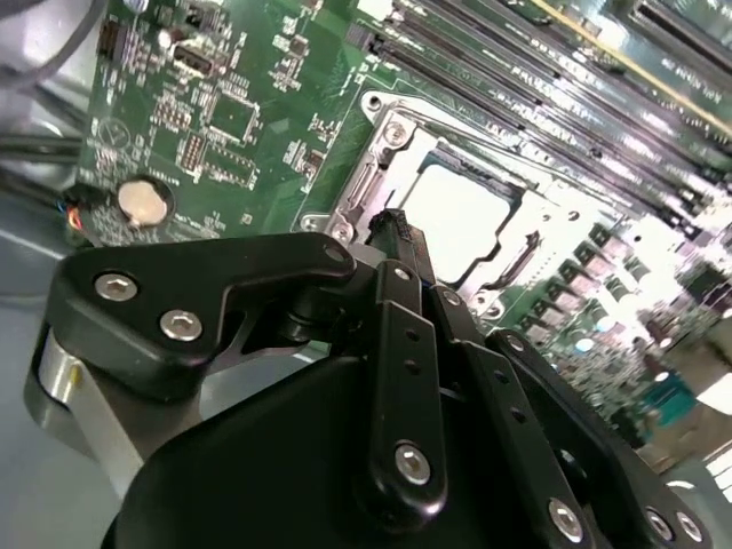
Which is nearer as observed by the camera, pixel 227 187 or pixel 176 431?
pixel 176 431

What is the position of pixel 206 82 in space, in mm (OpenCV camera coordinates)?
(-59, -70, 168)

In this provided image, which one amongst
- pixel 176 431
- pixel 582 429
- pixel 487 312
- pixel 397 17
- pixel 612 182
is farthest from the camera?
pixel 487 312

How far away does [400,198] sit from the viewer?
181 mm

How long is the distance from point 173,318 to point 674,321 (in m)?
0.230

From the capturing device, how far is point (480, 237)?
7.38 inches

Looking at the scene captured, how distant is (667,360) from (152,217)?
253 mm

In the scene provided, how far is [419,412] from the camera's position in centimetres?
7.5

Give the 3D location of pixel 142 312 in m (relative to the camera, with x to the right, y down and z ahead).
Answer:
(-0.035, 0.007, 0.071)

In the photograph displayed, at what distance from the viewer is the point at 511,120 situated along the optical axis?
0.553 feet

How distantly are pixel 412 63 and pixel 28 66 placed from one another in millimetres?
155

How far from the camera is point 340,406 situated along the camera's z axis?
0.079 meters

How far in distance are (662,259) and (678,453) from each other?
0.338ft

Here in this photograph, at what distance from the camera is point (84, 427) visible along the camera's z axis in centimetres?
7.4

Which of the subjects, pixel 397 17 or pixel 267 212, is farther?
pixel 267 212

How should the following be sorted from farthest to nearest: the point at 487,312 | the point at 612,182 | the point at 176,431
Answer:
the point at 487,312 > the point at 612,182 > the point at 176,431

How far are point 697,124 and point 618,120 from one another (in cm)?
2.9

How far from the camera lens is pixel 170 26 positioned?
0.515 feet

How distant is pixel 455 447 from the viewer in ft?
0.269

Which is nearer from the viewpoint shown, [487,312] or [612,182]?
[612,182]

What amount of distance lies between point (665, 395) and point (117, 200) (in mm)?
283

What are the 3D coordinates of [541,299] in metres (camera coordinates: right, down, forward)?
(0.083, 0.013, 0.212)

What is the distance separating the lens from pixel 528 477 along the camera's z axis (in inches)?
2.79
